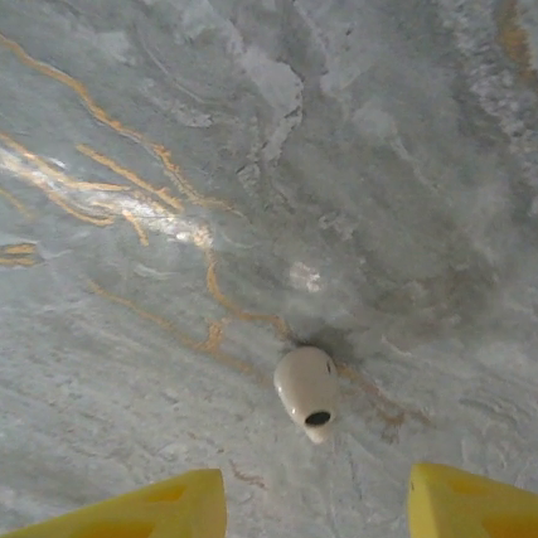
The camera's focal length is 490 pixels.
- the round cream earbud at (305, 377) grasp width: 0.013 m.
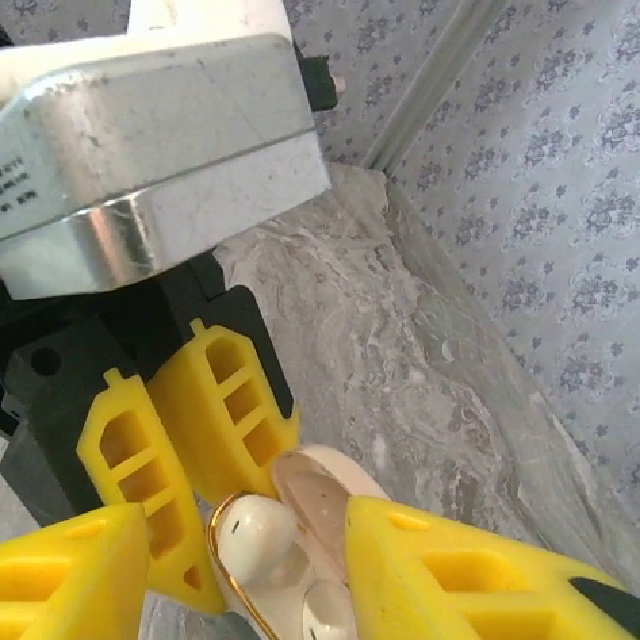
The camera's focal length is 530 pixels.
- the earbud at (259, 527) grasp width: 0.018 m.
